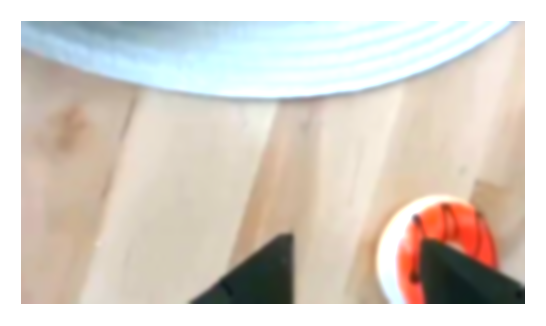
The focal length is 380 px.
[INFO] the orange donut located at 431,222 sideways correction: 2.9cm right.
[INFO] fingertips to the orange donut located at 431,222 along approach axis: 3.5cm.
